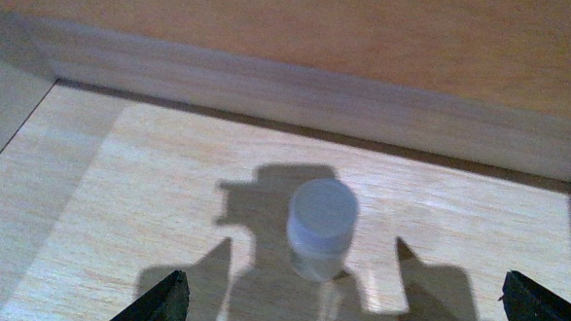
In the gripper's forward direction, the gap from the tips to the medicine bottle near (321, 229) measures 3.8 cm.
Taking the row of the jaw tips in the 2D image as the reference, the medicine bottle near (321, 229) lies above it.
